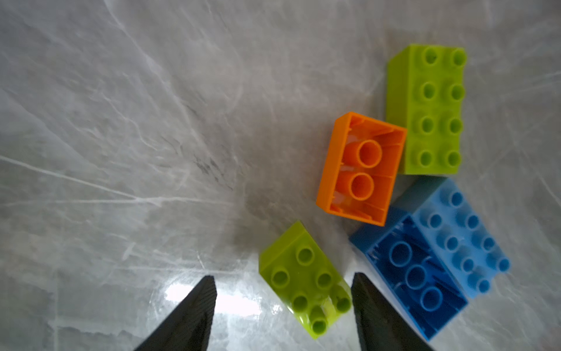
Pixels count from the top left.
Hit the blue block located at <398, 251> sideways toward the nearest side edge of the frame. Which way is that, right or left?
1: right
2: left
1
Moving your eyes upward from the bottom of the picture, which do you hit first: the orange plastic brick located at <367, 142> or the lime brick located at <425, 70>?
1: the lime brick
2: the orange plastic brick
2
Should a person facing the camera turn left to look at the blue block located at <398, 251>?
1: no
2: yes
2
